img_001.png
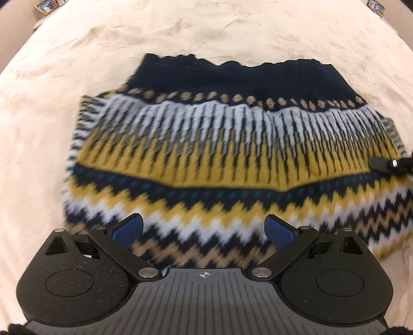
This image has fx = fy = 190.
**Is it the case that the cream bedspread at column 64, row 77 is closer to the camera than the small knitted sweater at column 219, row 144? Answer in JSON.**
{"estimate": false}

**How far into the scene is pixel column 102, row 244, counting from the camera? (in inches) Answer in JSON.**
{"estimate_in": 2.9}

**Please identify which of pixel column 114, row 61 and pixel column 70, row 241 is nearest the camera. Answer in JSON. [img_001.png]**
{"estimate": "pixel column 70, row 241"}

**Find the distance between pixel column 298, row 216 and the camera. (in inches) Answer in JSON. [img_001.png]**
{"estimate_in": 5.6}

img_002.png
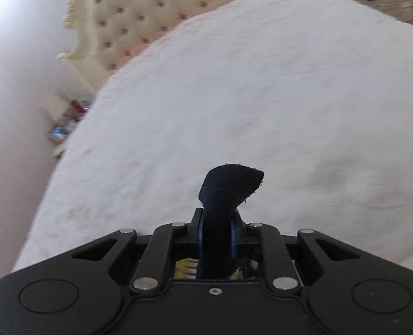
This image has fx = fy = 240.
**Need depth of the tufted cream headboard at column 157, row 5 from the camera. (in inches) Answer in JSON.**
{"estimate_in": 46.3}

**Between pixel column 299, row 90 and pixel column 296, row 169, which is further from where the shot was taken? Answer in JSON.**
{"estimate": "pixel column 299, row 90"}

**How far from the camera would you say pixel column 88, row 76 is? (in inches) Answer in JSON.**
{"estimate_in": 61.4}

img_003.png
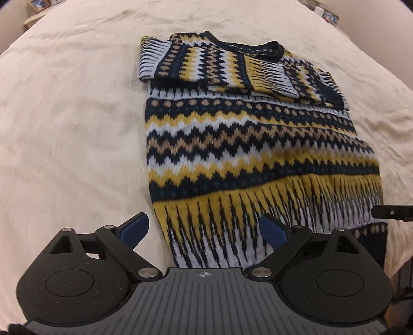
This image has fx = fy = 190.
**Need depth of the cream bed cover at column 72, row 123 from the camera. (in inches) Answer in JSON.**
{"estimate_in": 8.0}

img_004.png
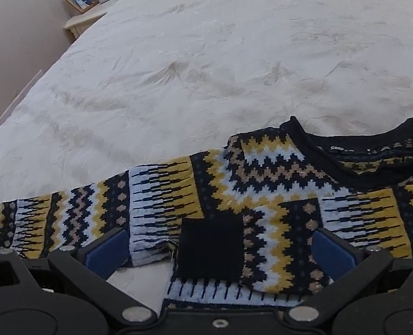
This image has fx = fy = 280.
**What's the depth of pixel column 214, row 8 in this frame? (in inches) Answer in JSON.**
{"estimate_in": 24.7}

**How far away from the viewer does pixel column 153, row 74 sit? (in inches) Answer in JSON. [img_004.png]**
{"estimate_in": 19.4}

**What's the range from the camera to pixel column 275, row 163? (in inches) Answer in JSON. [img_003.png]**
{"estimate_in": 8.9}

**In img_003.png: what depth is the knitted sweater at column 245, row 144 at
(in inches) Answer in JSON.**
{"estimate_in": 8.6}

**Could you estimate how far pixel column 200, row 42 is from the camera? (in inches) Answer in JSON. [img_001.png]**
{"estimate_in": 8.7}

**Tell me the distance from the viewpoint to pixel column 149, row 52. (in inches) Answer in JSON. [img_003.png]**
{"estimate_in": 10.3}

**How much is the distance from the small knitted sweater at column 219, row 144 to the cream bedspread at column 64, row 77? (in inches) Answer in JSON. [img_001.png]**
{"estimate_in": 11.0}

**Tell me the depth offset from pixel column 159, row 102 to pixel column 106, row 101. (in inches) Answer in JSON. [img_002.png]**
{"estimate_in": 15.2}

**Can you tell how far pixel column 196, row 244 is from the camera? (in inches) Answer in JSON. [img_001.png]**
{"estimate_in": 5.3}

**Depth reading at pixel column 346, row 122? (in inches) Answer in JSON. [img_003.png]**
{"estimate_in": 11.6}

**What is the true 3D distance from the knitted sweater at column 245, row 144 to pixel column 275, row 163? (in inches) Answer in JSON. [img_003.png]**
{"estimate_in": 1.8}

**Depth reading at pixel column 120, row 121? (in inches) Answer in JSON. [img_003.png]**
{"estimate_in": 8.6}

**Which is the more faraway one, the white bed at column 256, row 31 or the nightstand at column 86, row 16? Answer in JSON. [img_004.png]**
{"estimate": "nightstand"}

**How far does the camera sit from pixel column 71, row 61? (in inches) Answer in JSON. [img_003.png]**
{"estimate_in": 10.0}

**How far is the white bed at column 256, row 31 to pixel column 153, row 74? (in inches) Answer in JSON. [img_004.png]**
{"estimate_in": 8.5}

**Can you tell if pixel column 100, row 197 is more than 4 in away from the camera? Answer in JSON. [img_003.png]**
{"estimate": true}

